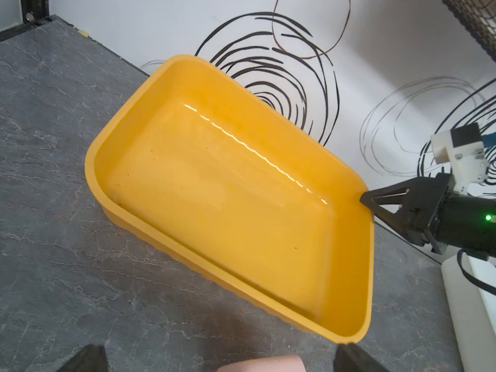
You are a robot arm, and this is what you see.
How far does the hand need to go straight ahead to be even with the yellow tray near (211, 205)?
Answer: 23.1 centimeters
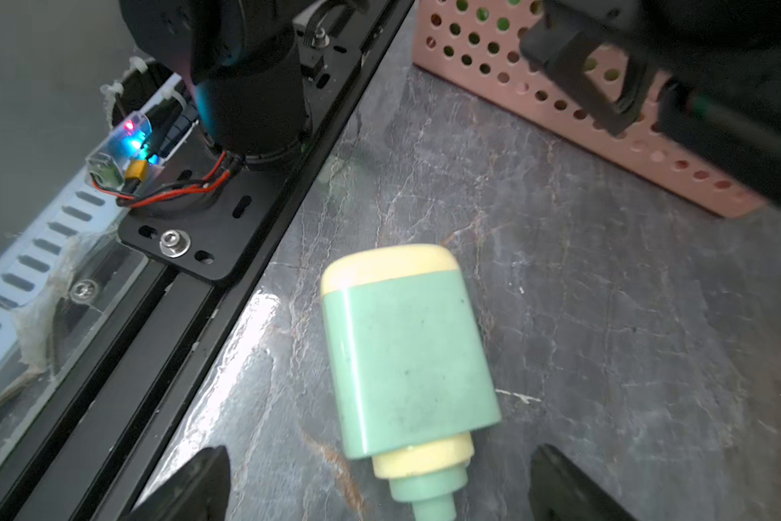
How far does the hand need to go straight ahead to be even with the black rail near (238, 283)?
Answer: 10.8 centimeters
